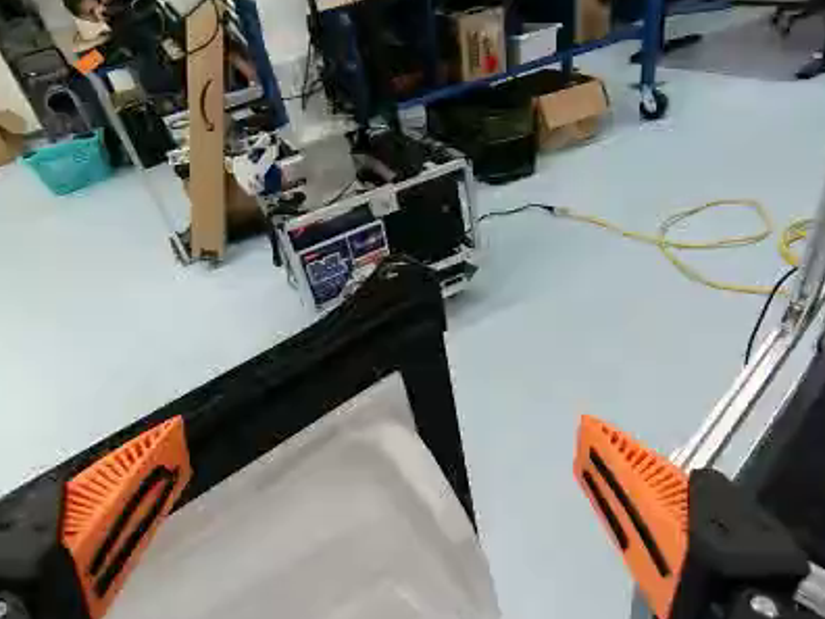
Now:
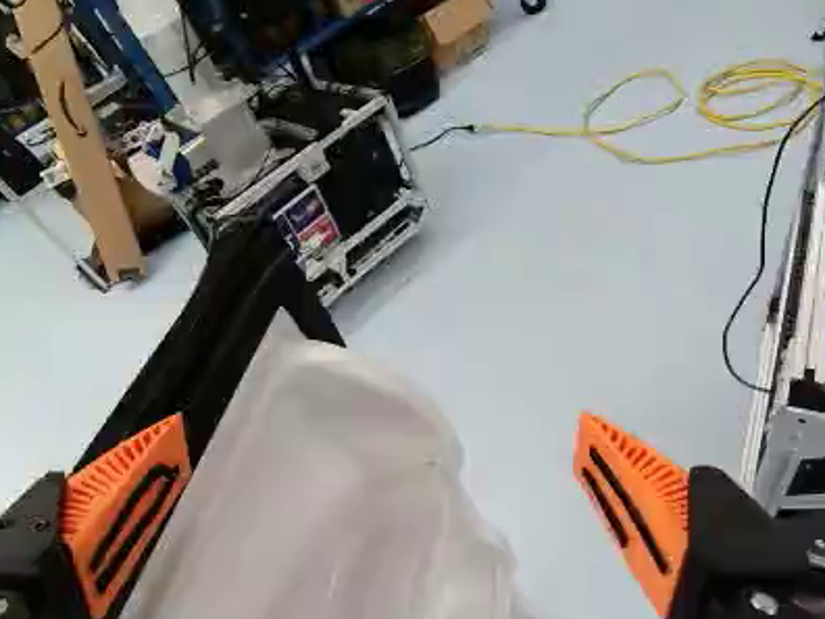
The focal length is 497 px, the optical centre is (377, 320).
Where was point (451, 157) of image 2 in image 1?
[523, 230]
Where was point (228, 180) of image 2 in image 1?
[310, 196]
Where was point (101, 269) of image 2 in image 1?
[187, 246]
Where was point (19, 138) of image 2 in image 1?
[165, 119]
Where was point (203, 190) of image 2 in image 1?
[286, 200]
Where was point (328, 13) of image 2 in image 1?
[450, 77]
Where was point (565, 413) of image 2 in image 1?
[542, 494]
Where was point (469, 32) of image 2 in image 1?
[580, 122]
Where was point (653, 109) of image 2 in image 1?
[733, 236]
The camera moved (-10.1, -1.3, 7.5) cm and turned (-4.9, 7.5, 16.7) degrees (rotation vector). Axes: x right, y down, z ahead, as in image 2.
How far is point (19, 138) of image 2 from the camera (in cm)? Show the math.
Same point in image 1: (165, 119)
Lens distortion: small
Corrected for the turn = (165, 119) rotated by (4.9, -7.5, -16.7) degrees = (12, 139)
Disparity in x = 12 - 19 = -7 px, too small to triangulate
Estimated depth ~ 332.1 cm
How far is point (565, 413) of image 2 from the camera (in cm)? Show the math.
Same point in image 1: (542, 494)
Lens distortion: small
Corrected for the turn = (542, 494) rotated by (4.9, -7.5, -16.7) degrees = (505, 401)
Disparity in x = 505 - 565 = -60 px
Pixels from centre = 505 - 377 = 128 px
Depth = (focal length * move right - pixels from centre * move ahead) / disparity = (497 * (-10.1) - 128 * 7.5) / (-60) = (-5019.7 - 960) / (-60) = -5979.7 / (-60) = 99.7 cm
